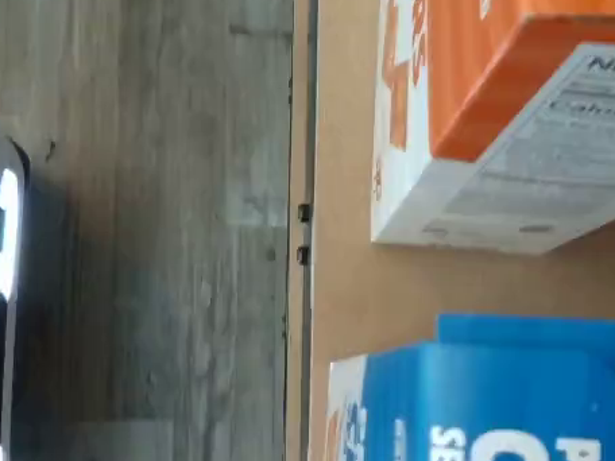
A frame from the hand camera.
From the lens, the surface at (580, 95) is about 6.0 inches away.
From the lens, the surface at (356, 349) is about 12.7 inches away.
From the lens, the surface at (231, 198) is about 42.4 inches away.
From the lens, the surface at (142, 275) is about 41.4 inches away.
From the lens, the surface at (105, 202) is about 42.0 inches away.
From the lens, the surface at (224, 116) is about 43.2 inches away.
